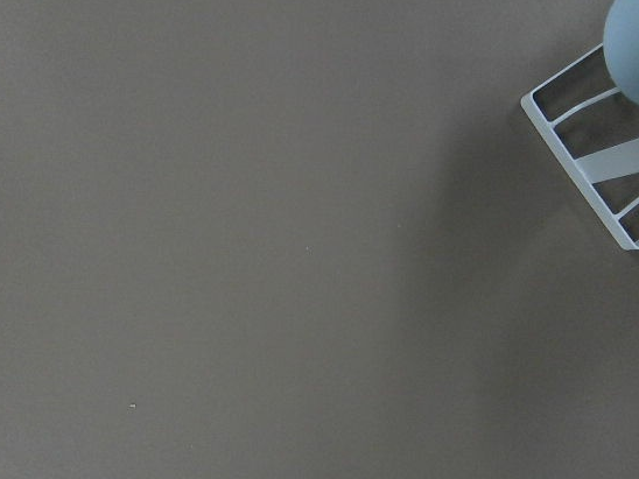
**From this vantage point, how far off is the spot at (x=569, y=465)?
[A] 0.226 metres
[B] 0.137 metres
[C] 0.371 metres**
[C] 0.371 metres

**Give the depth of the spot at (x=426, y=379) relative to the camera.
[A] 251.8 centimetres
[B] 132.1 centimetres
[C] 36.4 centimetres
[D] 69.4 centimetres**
[C] 36.4 centimetres

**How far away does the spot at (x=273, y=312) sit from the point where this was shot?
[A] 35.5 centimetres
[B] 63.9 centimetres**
[A] 35.5 centimetres

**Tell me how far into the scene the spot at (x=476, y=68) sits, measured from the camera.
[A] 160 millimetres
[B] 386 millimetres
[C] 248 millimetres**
[B] 386 millimetres

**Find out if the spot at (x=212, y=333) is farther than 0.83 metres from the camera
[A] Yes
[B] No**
[B] No

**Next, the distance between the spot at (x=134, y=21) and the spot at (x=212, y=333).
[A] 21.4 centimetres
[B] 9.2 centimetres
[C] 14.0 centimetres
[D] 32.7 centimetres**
[A] 21.4 centimetres

